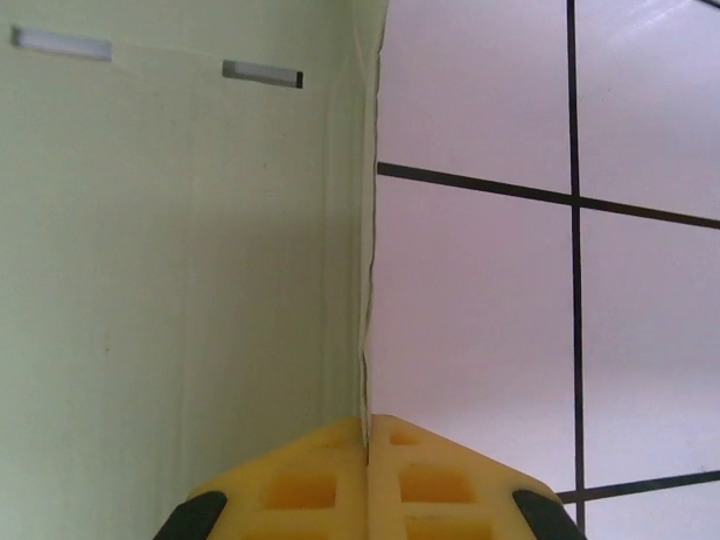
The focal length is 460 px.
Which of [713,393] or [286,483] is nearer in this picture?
[286,483]

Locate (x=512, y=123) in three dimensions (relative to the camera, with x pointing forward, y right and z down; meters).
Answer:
(0.156, 0.052, -0.050)

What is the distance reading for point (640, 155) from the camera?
0.179 meters

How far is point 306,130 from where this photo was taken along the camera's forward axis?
12.6 centimetres

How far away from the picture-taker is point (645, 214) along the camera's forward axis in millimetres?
177

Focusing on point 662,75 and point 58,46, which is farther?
point 662,75

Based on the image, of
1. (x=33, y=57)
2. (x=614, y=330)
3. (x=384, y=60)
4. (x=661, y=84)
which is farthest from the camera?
(x=661, y=84)

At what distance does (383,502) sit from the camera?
61 mm

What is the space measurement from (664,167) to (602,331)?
7.5cm

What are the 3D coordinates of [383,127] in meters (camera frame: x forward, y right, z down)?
(0.137, 0.007, -0.042)

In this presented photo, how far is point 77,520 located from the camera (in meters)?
0.098

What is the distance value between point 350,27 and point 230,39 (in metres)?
0.036

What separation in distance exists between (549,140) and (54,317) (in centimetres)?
15.7

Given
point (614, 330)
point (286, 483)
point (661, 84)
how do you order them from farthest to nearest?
1. point (661, 84)
2. point (614, 330)
3. point (286, 483)

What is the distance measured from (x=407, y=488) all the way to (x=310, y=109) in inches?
3.87

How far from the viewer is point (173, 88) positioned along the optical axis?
0.113 metres

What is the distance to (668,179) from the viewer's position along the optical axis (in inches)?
7.23

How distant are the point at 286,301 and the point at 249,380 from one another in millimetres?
22

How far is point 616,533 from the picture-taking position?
156 millimetres

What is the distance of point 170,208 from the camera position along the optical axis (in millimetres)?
111

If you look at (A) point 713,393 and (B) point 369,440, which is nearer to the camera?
(B) point 369,440

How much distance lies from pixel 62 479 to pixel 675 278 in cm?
20.9

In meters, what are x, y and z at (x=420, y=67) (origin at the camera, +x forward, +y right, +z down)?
(0.144, 0.019, -0.063)
